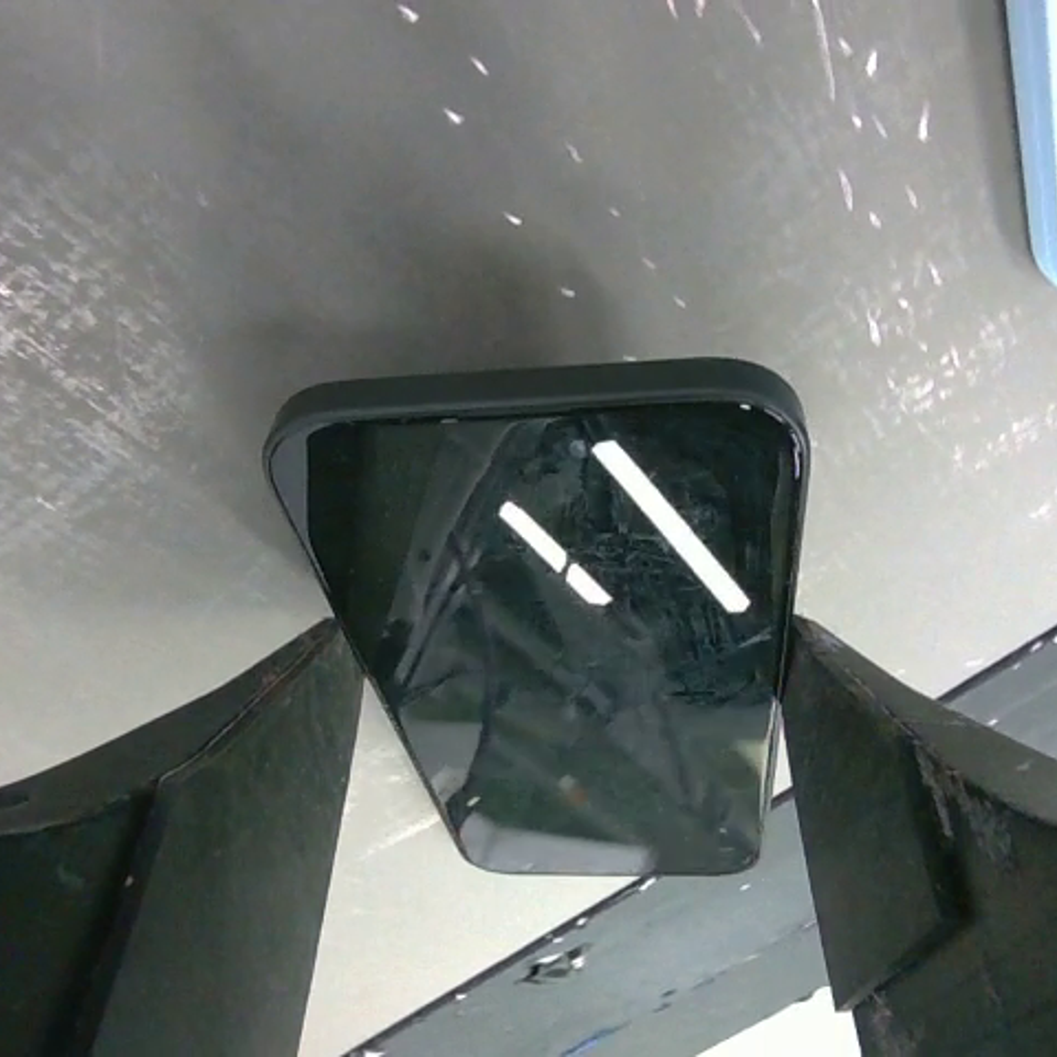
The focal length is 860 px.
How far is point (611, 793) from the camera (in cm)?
17.1
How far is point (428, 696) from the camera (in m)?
0.149
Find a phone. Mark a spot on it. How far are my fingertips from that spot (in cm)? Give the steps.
Where the fingertips would meet: at (569, 641), depth ≈ 14.9 cm
Phone: at (556, 549), depth ≈ 12.1 cm
Forward = object depth - fingertip depth = 12.1 - 14.9 = -2.8 cm
Right of the fingertips ≈ -0.2 cm
Down from the fingertips ≈ -1.6 cm
Distance = √(forward² + right² + down²) = √((-2.8)² + (-0.2)² + (-1.6)²) = 3.2 cm
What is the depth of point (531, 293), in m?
0.129
